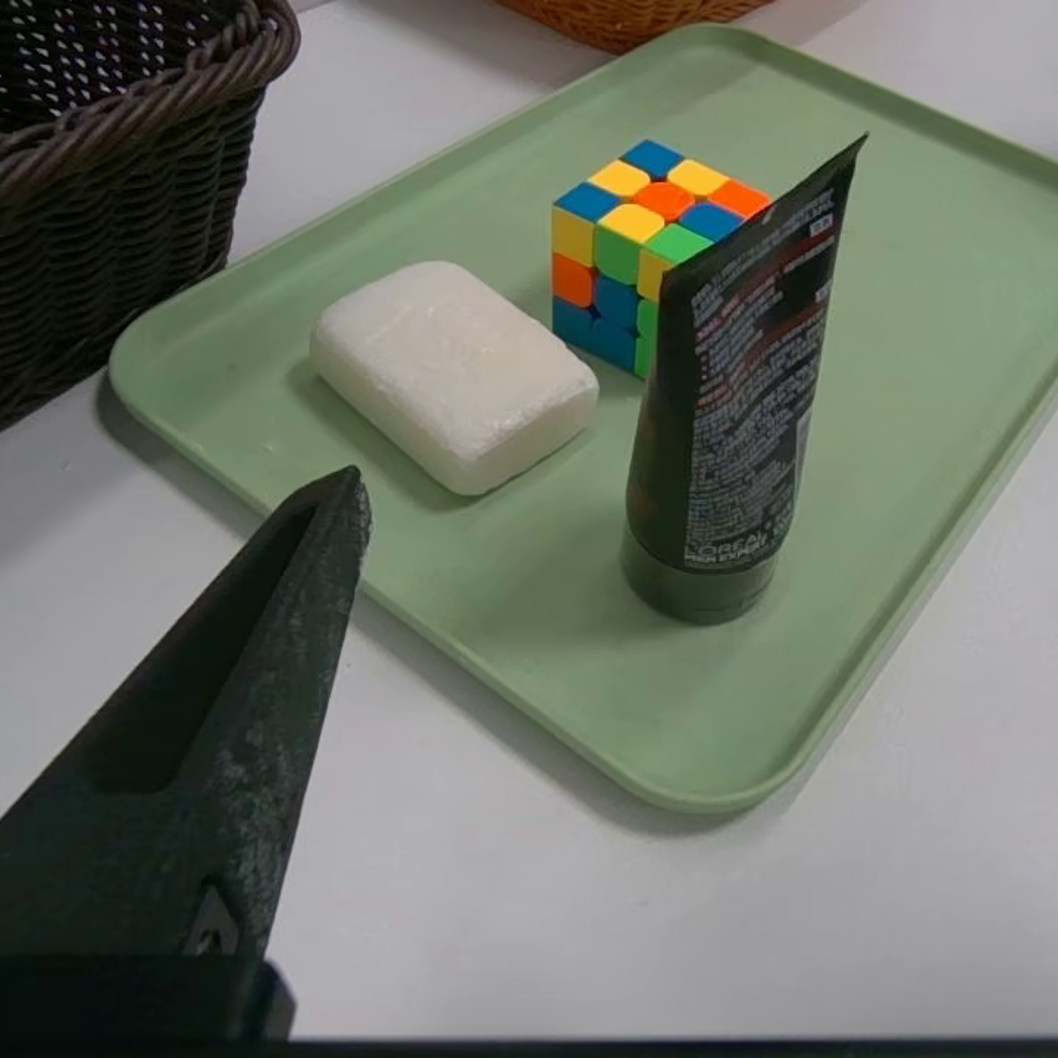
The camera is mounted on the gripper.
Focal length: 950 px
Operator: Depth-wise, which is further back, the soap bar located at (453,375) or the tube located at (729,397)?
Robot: The soap bar.
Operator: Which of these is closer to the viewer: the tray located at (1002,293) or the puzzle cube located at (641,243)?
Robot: The puzzle cube is nearer.
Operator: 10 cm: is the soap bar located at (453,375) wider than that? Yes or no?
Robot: no
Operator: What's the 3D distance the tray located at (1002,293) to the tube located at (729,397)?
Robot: Best guess: 0.238 m.
